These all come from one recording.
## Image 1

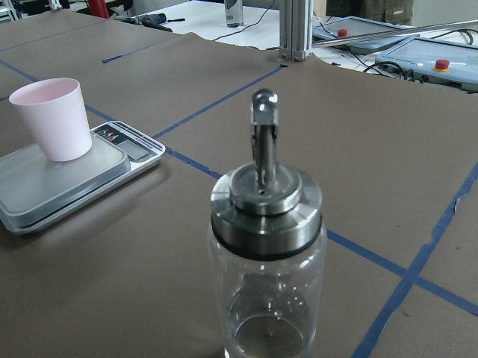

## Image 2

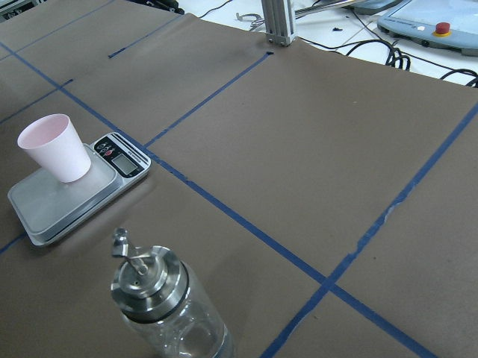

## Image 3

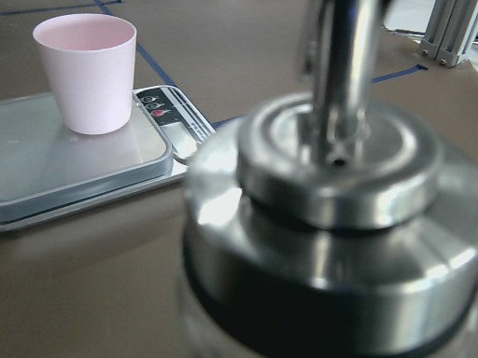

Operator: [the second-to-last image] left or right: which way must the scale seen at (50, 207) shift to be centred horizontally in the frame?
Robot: Right
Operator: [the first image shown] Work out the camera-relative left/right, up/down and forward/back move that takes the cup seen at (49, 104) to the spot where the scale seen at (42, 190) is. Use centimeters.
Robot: Left by 1.7 cm, down by 9.3 cm, forward by 1.6 cm
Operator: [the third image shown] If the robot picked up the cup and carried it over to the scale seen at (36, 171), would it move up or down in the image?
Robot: Down
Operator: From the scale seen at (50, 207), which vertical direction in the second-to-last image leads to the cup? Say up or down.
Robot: Up
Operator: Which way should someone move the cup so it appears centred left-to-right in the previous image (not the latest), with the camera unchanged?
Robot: Right
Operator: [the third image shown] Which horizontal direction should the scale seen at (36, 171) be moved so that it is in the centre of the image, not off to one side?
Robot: Right
